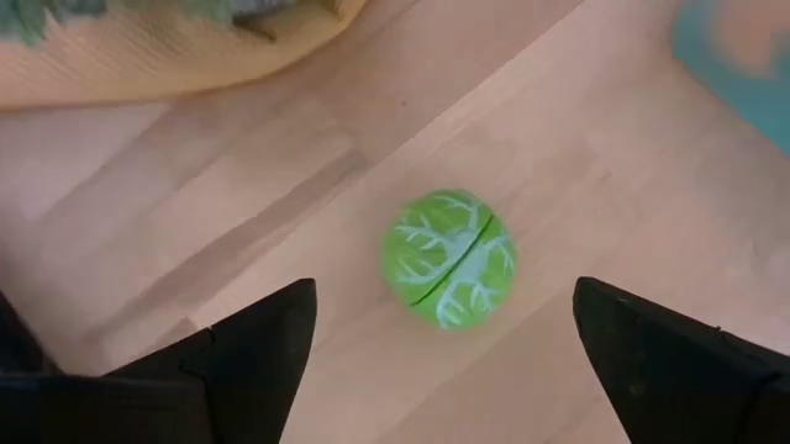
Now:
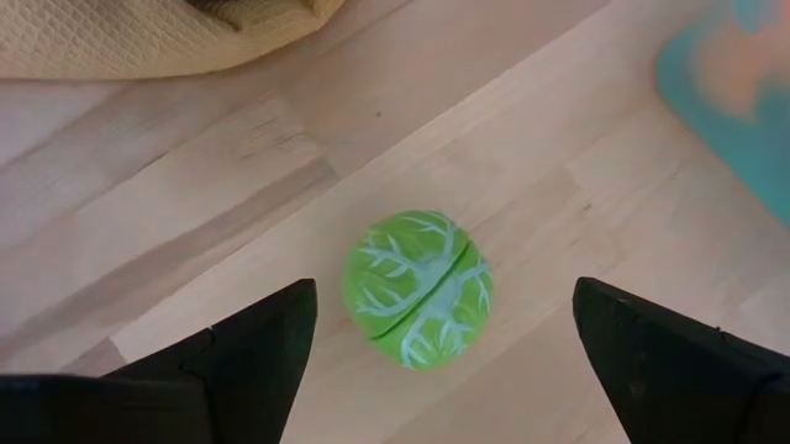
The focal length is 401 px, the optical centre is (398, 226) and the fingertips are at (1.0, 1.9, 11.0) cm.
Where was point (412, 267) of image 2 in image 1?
[442, 240]
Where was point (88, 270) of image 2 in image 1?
[167, 258]
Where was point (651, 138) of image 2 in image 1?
[668, 104]
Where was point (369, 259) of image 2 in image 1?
[404, 235]
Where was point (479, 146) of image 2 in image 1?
[499, 125]
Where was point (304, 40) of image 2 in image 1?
[330, 43]
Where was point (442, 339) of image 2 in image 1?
[473, 302]
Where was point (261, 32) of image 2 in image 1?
[292, 40]
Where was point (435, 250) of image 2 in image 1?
[461, 224]
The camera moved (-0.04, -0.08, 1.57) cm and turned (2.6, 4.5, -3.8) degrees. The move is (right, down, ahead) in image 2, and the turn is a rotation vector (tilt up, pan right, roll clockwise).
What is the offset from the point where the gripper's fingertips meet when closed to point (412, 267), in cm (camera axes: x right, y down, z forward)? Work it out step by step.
In image 1: (442, 240)
Lens distortion: small
Corrected for the turn = (442, 240) rotated by (-2.6, -4.5, 3.8) degrees = (409, 260)
Disparity in y = 260 - 267 = -7 px, too small to triangulate
Estimated depth: about 11.8 cm
Right of the camera = (x - centre x) * depth / focal length = (412 - 398) * 11.8 / 401 = 0.4 cm
Down from the camera = (y - centre y) * depth / focal length = (267 - 226) * 11.8 / 401 = 1.2 cm
Offset = (right, down, depth) - fingertips = (0.4, 1.2, 11.8) - (1.0, 1.9, 11.0) = (-0.6, -0.7, 0.8) cm
Between the fingers? maybe
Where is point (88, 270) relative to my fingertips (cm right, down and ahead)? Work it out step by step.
In image 1: (167, 258)
Lens distortion: small
Corrected for the turn = (167, 258) rotated by (-2.6, -4.5, 3.8) degrees = (120, 261)
Disparity in x = 120 - 88 = 32 px
Pixels from centre = 120 - 398 = -278 px
Depth = (focal length * move right - pixels from centre * move ahead) / disparity = (401 * (-0.04) - (-278) * 1.57) / 32 = (-16.04 - (-436.46)) / 32 = 420.42 / 32 = 13.1 cm
Right of the camera: about -10.3 cm
Down from the camera: about 1.5 cm
Offset = (right, down, depth) - fingertips = (-10.3, 1.5, 13.1) - (1.0, 1.9, 11.0) = (-11.3, -0.4, 2.1) cm
Between the fingers? no
